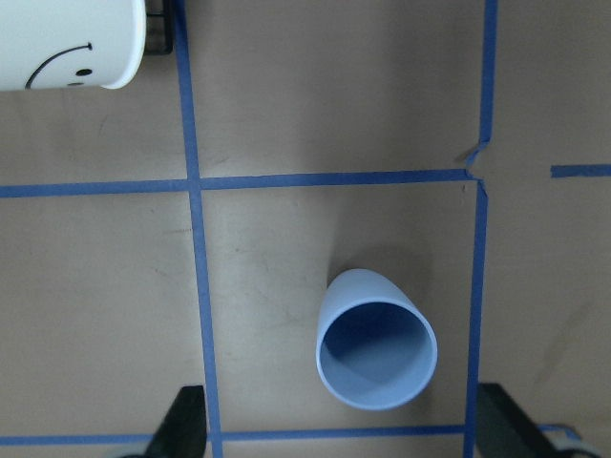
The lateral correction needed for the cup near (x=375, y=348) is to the right.
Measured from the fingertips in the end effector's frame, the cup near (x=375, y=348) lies 0.043 m to the right, 0.060 m down and 0.194 m forward.
